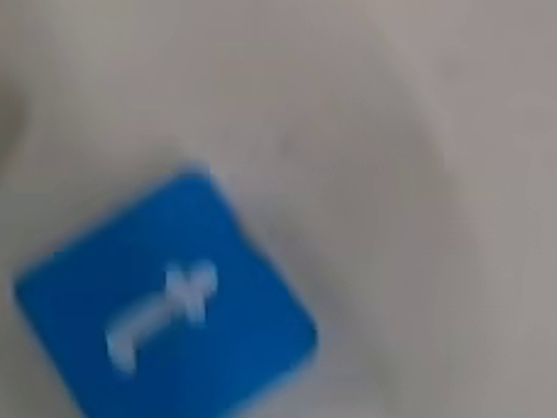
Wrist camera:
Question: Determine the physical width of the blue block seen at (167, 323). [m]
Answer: That'd be about 0.033 metres.

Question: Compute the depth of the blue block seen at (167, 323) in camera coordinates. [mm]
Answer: The depth is 135 millimetres.

